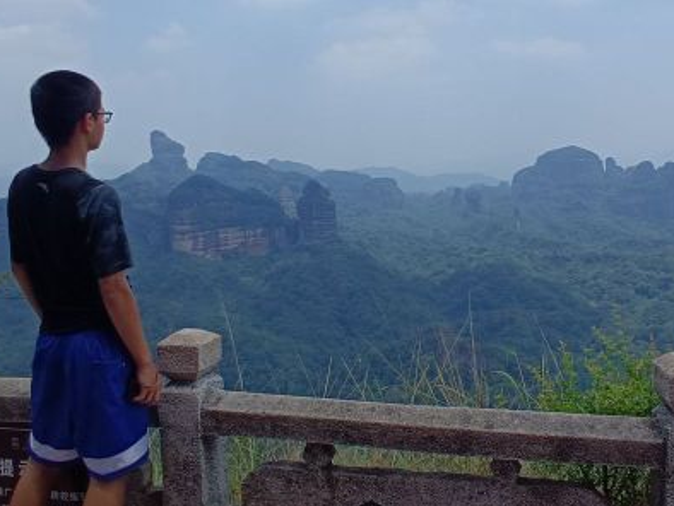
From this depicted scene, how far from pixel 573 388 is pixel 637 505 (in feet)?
2.17

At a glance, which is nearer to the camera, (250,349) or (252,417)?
(252,417)

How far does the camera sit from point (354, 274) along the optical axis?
71034mm

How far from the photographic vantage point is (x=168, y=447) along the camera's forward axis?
2.75m

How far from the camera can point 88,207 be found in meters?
2.30

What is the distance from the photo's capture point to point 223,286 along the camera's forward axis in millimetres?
68544

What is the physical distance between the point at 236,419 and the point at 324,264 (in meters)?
70.0

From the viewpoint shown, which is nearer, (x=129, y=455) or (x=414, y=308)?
(x=129, y=455)

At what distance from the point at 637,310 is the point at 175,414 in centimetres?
5640

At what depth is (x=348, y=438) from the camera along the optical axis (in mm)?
2581

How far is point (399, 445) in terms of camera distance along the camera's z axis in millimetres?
2508

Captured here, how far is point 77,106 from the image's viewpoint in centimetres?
236

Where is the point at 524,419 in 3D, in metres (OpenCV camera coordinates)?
(0.67, 0.58, 2.41)

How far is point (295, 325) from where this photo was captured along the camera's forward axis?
196ft

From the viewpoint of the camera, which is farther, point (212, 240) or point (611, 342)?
point (212, 240)

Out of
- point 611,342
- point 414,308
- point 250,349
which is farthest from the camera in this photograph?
point 414,308

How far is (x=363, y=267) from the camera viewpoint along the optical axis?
240ft

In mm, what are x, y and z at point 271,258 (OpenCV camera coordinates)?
(-7032, 490, 78038)

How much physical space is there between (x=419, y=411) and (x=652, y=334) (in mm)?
2033

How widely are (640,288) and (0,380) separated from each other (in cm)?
6490

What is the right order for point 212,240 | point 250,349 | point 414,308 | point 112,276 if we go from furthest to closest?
1. point 212,240
2. point 414,308
3. point 250,349
4. point 112,276

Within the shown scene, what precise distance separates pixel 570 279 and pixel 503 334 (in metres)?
19.5

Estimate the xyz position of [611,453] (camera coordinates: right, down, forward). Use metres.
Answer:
(0.93, 0.67, 2.28)
